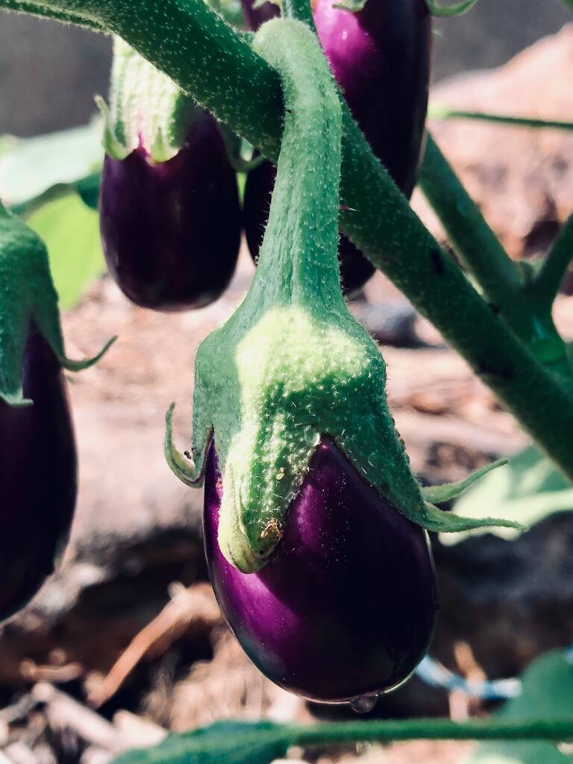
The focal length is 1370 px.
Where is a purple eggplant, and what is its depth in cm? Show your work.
Location: (330, 586)
Opposite edges: (213, 445), (376, 692)
Span in the image = sqrt((376 - 213)**2 + (692 - 445)**2) = 296 px
True span ~ 5.9 cm
Depth = focal length * true span / span in the image = 1370 * 5.9 / 296 = 27.3 cm
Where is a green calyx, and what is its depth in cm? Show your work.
Location: (295, 340)
Opposite edges: (261, 565), (299, 23)
Span in the image = sqrt((299 - 261)**2 + (565 - 23)**2) = 543 px
True span ~ 11.0 cm
Depth = focal length * true span / span in the image = 1370 * 11.0 / 543 = 27.8 cm
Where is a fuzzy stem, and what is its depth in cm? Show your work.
Location: (301, 177)
Opposite edges: (299, 22), (301, 304)
Span in the image = sqrt((301 - 299)**2 + (304 - 22)**2) = 282 px
True span ~ 5.8 cm
Depth = focal length * true span / span in the image = 1370 * 5.8 / 282 = 28.2 cm
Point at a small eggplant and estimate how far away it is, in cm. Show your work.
Location: (310, 441)
Opposite edges: (277, 24), (330, 697)
Span in the image = sqrt((330 - 277)**2 + (697 - 24)**2) = 675 px
True span ~ 13.7 cm
Depth = focal length * true span / span in the image = 1370 * 13.7 / 675 = 27.8 cm
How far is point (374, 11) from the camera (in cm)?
34.6
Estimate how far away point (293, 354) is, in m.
0.274
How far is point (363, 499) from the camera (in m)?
0.274
